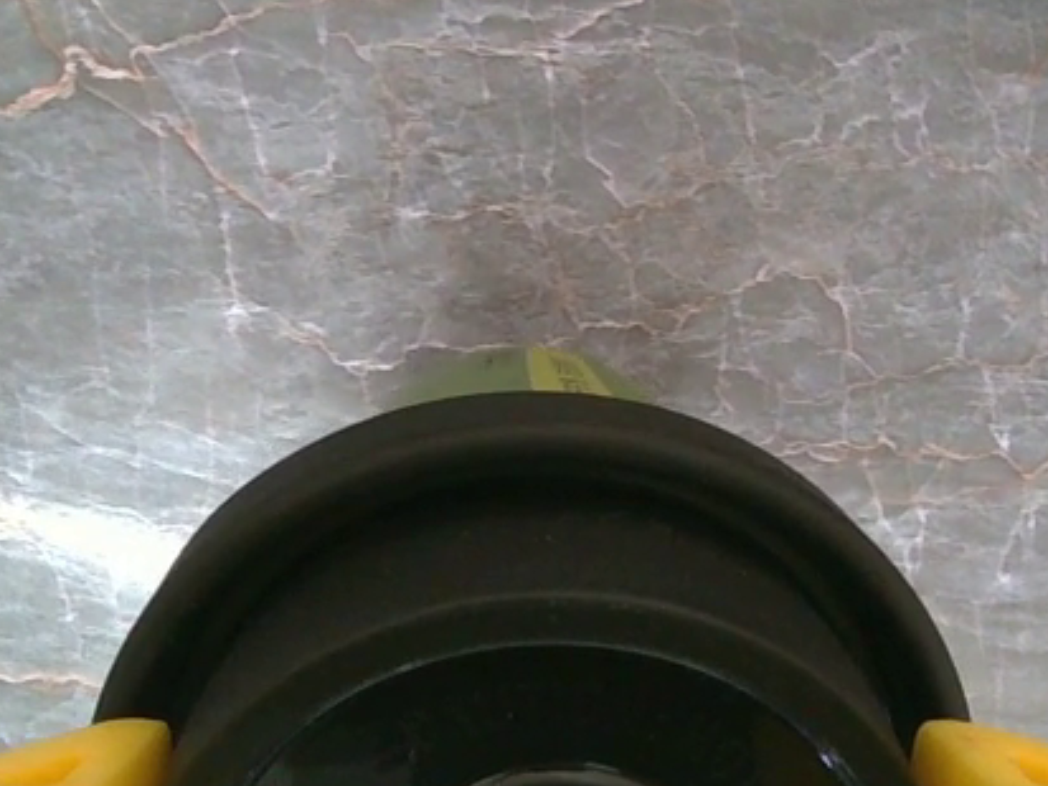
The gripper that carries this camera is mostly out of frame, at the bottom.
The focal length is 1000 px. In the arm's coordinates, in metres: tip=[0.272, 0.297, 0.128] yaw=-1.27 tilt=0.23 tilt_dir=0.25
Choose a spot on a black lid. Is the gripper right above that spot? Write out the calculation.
Black lid: pixel (534, 632)
Where the gripper would land: (547, 767)
Offset right in the image ≈ -0.001 m
Offset up in the image ≈ 0.021 m
Image right, in the arm's axes = (cos(yaw), sin(yaw)) = (cos(-1.27), sin(-1.27)) = (0.296, -0.955)
Image up, in the arm's axes = (-sin(yaw), cos(yaw)) = (0.955, 0.296)
Move = offset right * image right + offset up * image up = -0.001 * (0.296, -0.955) + 0.021 * (0.955, 0.296) = (0.020, 0.007) m
Target = tip + move = (0.272, 0.297) + (0.020, 0.007) = (0.292, 0.304) m
Length of the move = sqrt(0.020^2 + 0.007^2) = 0.021 m
Lined up (within 0.02 m)? 0.021 >= 0.02, so no
